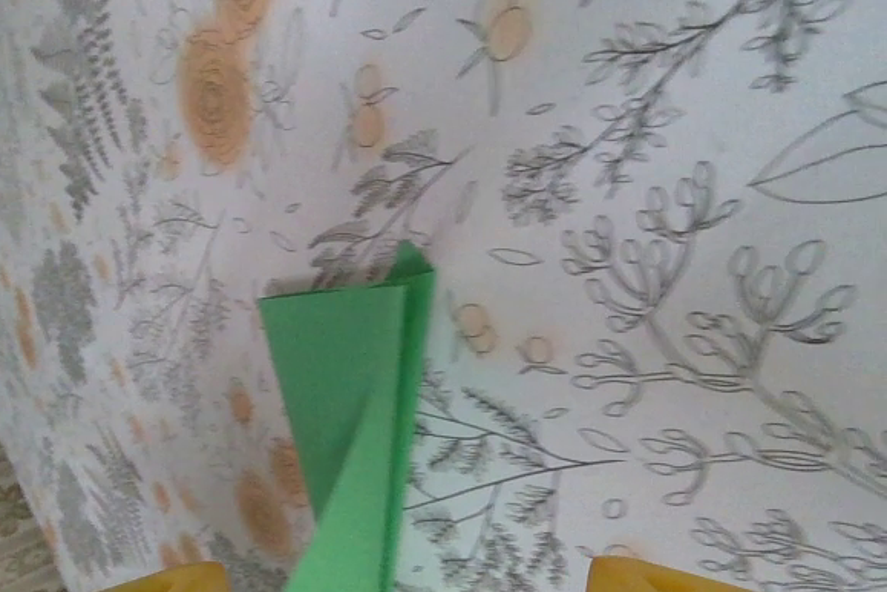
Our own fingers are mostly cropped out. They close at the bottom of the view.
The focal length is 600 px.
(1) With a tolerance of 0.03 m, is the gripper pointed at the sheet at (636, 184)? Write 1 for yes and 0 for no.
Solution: 0
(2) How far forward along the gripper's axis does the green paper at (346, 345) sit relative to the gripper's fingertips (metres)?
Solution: 0.100 m
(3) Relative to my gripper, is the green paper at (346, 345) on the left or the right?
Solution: left
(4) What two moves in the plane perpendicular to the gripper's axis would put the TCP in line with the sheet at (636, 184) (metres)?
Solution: 0.046 m to the right, 0.054 m up
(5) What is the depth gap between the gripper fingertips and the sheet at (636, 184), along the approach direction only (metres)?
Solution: 0.051 m
